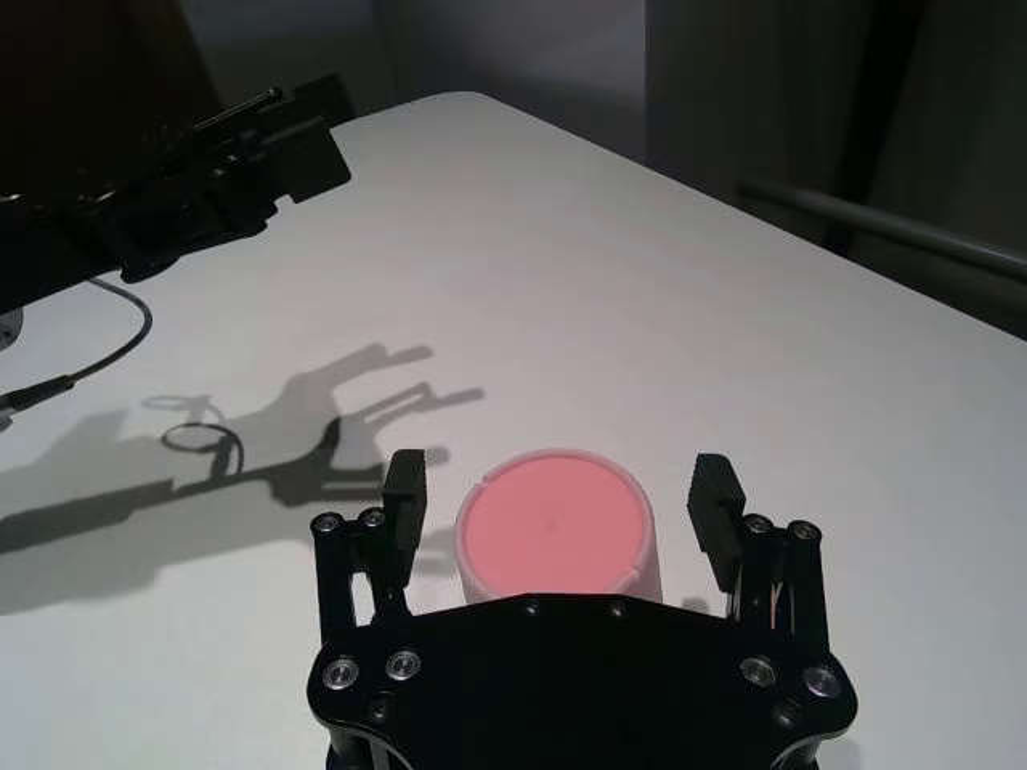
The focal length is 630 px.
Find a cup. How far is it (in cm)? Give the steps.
Position in the image: (556, 531)
Edge pixels: (456, 526), (653, 524)
Apparent span = √((653 - 456)² + (526 - 524)²) = 197 px
Real span ≈ 5.2 cm
Depth = focal length · real span / apparent span = 630 · 5.2 / 197 = 16.6 cm
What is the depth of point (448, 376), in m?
0.34
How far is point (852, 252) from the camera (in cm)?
88.0
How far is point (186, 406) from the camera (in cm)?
35.2
